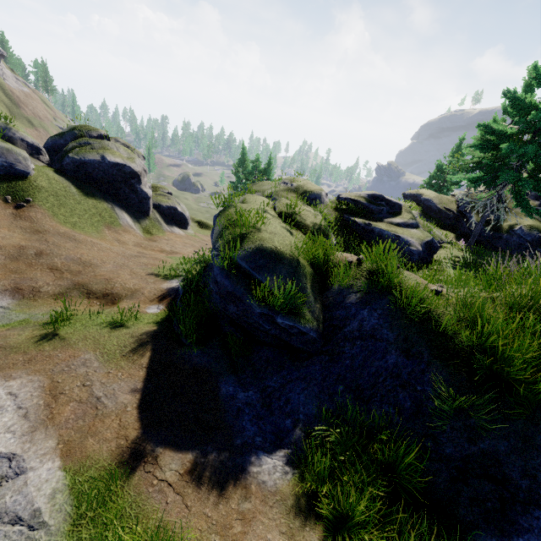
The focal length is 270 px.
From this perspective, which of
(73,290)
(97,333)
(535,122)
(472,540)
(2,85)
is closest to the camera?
(472,540)

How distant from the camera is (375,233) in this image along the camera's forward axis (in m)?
13.9

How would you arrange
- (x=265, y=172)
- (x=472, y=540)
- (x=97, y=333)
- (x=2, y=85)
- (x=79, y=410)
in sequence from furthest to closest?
(x=2, y=85)
(x=265, y=172)
(x=97, y=333)
(x=79, y=410)
(x=472, y=540)

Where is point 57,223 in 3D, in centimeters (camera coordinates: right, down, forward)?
(-1087, -240, 1383)

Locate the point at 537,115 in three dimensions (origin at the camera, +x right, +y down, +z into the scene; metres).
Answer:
(12.49, -7.27, 12.67)

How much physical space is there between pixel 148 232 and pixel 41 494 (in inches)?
761

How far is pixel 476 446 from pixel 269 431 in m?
3.50

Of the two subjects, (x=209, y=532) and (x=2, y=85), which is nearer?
(x=209, y=532)

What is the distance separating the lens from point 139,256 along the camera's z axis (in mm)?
14680

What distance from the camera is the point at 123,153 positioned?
62.8 feet

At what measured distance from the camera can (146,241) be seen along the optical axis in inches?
790

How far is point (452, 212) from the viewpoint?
82.3ft

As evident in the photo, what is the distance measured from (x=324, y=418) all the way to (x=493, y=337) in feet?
10.9

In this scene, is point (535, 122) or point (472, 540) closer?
point (472, 540)

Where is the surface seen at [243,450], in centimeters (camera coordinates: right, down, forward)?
(-49, 329, 495)

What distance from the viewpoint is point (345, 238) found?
1431cm

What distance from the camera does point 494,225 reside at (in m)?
20.2

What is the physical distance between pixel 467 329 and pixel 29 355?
9.31m

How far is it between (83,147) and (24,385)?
1702 centimetres

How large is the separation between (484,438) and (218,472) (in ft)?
14.2

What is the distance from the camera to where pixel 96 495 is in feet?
12.7

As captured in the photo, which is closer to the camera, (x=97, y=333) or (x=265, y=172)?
(x=97, y=333)

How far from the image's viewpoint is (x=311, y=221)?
10.2 metres
